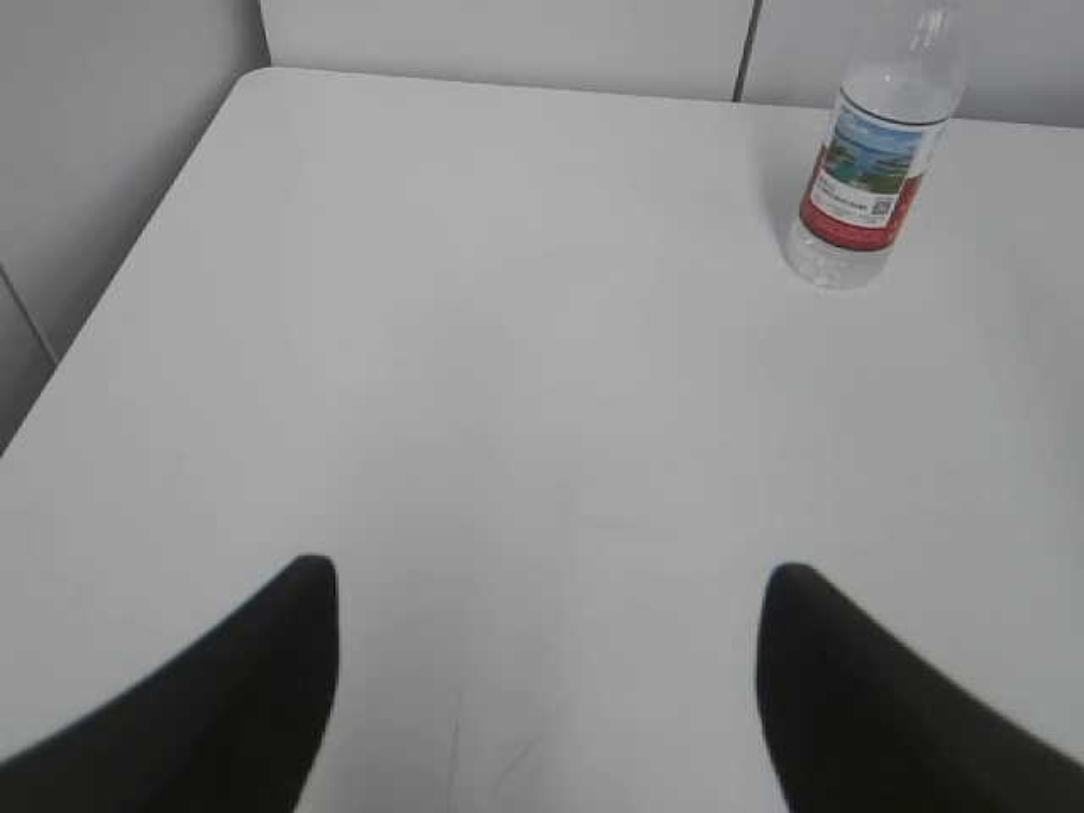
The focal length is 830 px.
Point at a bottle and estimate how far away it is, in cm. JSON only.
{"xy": [905, 80], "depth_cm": 44.9}
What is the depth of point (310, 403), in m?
0.447
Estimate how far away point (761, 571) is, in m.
0.390
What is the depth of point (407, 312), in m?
0.501
